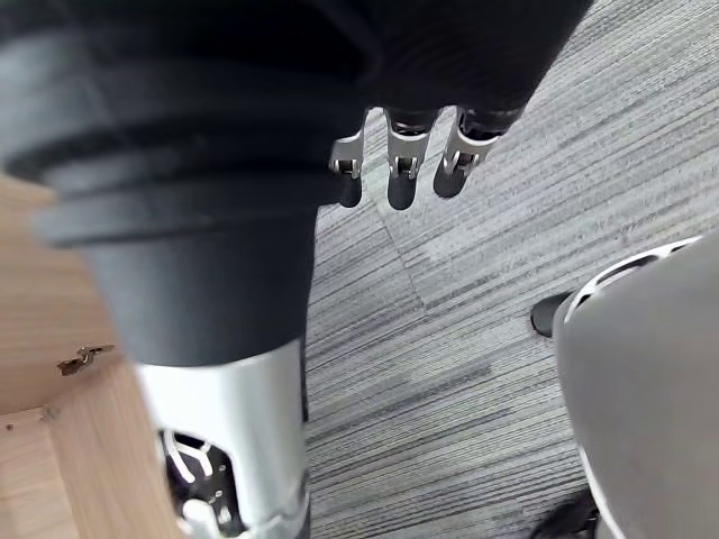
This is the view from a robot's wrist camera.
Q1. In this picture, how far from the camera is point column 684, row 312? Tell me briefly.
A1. It's 0.151 meters away.

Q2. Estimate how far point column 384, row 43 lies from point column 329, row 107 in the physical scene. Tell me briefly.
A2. Around 0.015 meters.

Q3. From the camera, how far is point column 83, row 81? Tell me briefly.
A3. 0.036 meters from the camera.

